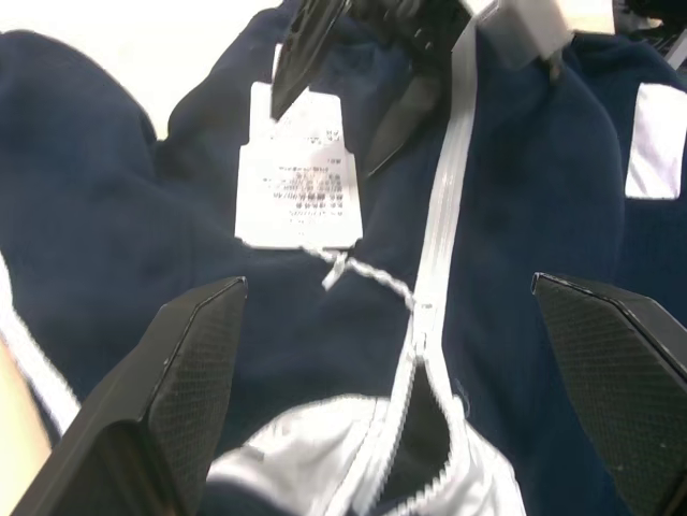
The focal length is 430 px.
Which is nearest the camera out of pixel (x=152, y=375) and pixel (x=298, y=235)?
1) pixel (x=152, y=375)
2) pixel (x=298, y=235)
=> 1
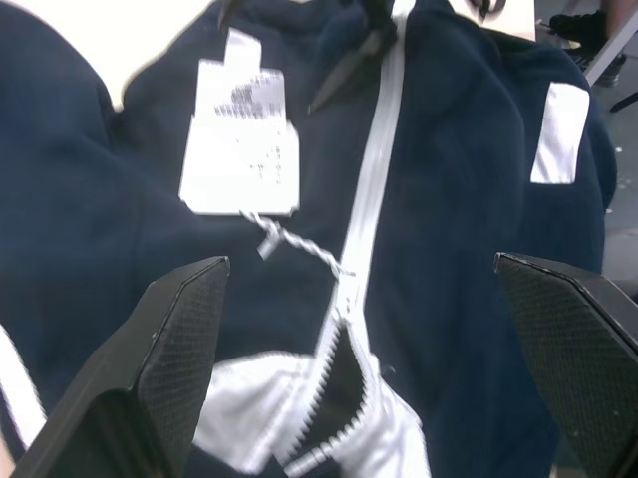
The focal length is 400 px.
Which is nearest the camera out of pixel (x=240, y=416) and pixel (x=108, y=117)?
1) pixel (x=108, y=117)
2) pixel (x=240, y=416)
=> 2
